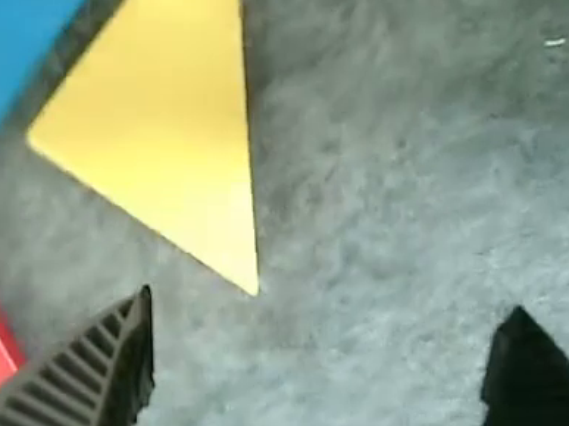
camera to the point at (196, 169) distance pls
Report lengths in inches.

6.6 in

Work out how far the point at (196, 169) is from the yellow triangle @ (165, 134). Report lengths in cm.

1.3 cm

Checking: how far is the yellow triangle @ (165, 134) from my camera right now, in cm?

16.2 cm

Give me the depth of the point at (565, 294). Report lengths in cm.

23.1 cm

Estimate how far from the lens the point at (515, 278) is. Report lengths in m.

0.221 m

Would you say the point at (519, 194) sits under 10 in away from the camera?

yes

